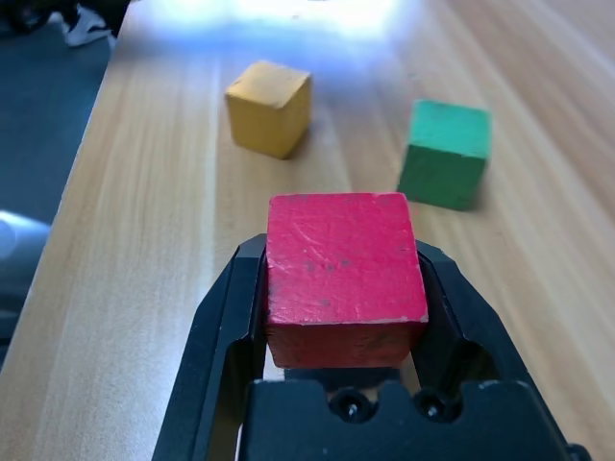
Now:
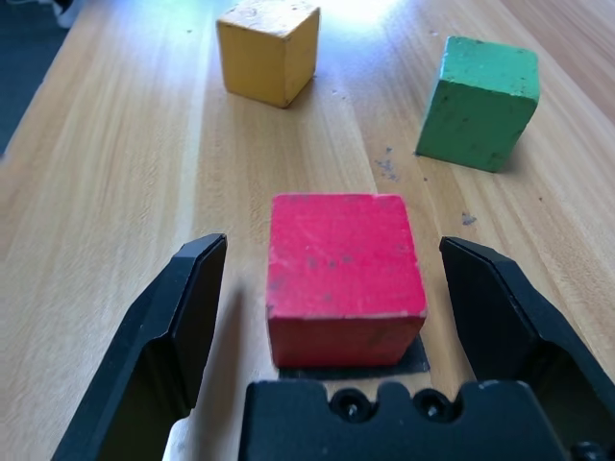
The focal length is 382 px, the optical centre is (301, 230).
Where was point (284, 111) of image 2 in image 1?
[284, 162]
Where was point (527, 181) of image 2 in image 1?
[488, 218]
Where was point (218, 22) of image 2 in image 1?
[226, 94]
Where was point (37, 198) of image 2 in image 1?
[88, 249]
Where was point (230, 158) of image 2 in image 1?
[240, 208]
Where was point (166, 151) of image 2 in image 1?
[188, 203]
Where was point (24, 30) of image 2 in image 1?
[37, 53]
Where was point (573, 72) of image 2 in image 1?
[535, 111]
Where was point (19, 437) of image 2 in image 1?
[98, 439]
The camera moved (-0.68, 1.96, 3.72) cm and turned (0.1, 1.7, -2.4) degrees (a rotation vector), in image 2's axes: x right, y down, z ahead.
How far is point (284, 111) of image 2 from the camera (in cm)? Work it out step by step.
Match in image 1: (284, 162)
Lens distortion: small
With the camera's turn undone = (284, 162) rotated by (-0.1, -1.7, 2.4) degrees = (275, 162)
Shift in y = 162 − 111 = 51 px
Pixels from centre = 162 − 230 = -68 px
Depth = (focal length × move down − pixels from centre × move ahead) / shift = (382 × 1.96 − (-68) × 3.72) / 51 = (748.72 − (-252.96)) / 51 = 1001.68 / 51 = 19.6 cm
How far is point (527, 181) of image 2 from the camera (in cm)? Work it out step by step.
Match in image 1: (488, 218)
Lens distortion: small
With the camera's turn undone = (488, 218) rotated by (-0.1, -1.7, 2.4) degrees = (474, 226)
Shift in x = 474 − 527 = -53 px
Pixels from centre = 474 − 301 = 173 px
Depth = (focal length × move right − pixels from centre × move ahead) / shift = (382 × (-0.68) − 173 × 3.72) / (-53) = (-259.76 − 643.56) / (-53) = -903.32 / (-53) = 17.0 cm
